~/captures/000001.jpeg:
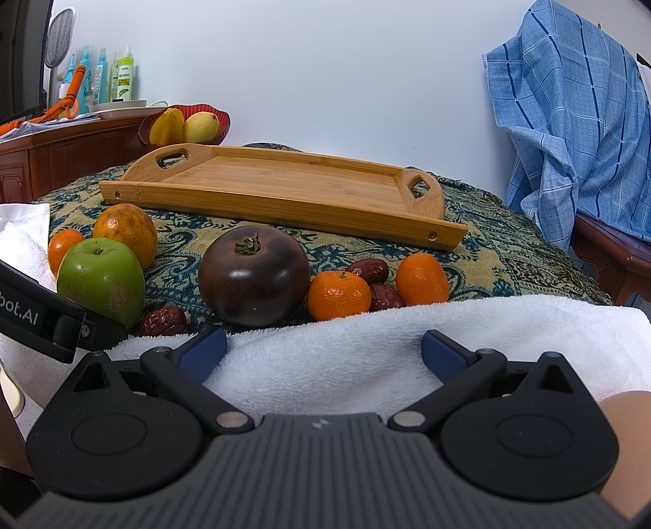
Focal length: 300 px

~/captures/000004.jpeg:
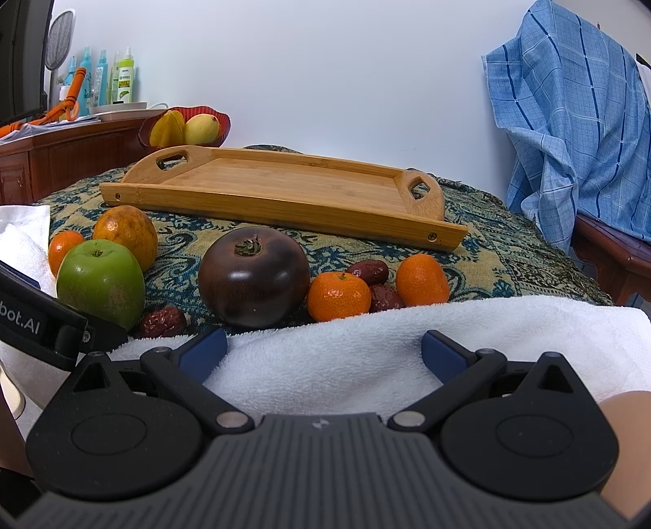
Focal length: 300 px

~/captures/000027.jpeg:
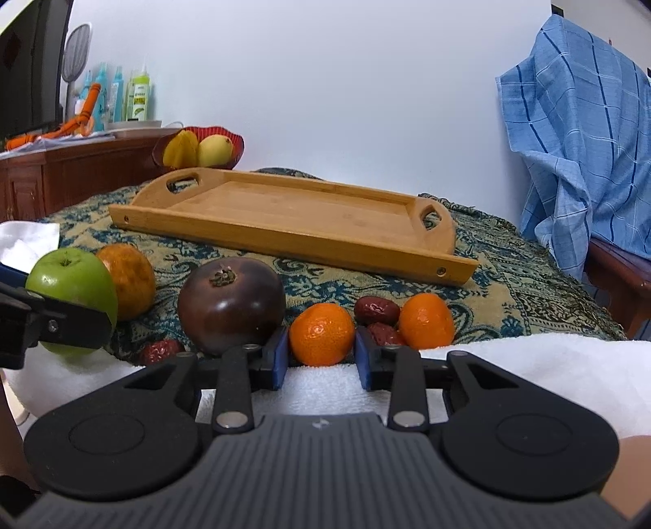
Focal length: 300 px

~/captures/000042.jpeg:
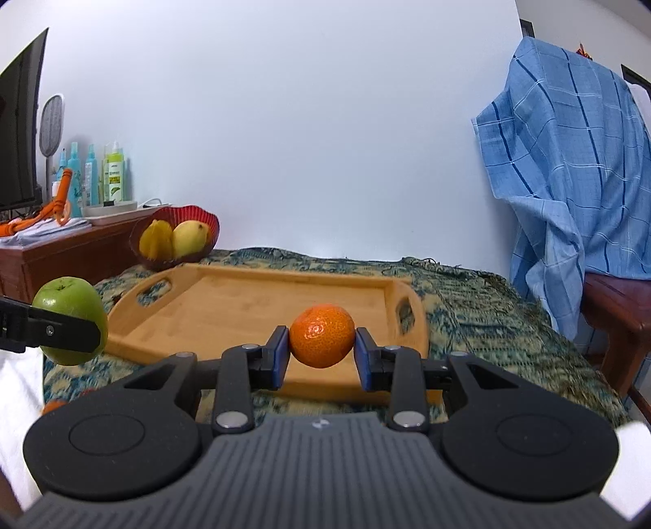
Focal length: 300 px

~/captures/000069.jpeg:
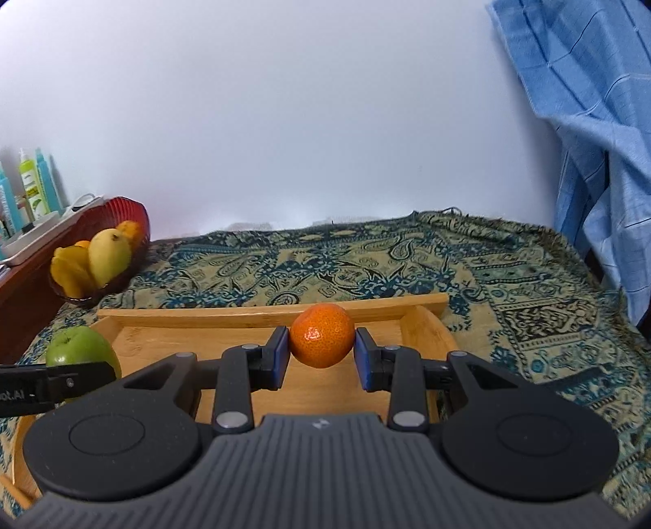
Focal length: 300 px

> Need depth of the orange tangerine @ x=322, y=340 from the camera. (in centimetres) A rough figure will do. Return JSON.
{"answer_cm": 13}
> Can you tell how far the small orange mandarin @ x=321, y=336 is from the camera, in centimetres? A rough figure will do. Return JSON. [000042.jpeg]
{"answer_cm": 13}
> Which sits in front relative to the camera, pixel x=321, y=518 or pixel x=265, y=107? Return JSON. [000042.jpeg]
{"answer": "pixel x=321, y=518"}
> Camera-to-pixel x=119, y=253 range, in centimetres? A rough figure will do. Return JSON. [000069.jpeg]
{"answer_cm": 37}
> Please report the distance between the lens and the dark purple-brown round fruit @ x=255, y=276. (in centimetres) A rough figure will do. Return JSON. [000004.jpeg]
{"answer_cm": 15}
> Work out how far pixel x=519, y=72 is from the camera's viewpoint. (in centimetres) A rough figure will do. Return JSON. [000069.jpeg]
{"answer_cm": 34}
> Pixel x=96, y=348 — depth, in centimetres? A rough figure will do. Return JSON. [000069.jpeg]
{"answer_cm": 15}
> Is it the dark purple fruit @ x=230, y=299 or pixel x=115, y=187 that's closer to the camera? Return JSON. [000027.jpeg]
{"answer": "dark purple fruit @ x=230, y=299"}
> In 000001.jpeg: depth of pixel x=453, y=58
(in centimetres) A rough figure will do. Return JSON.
{"answer_cm": 63}
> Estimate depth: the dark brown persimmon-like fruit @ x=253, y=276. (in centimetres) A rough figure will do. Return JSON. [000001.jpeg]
{"answer_cm": 15}
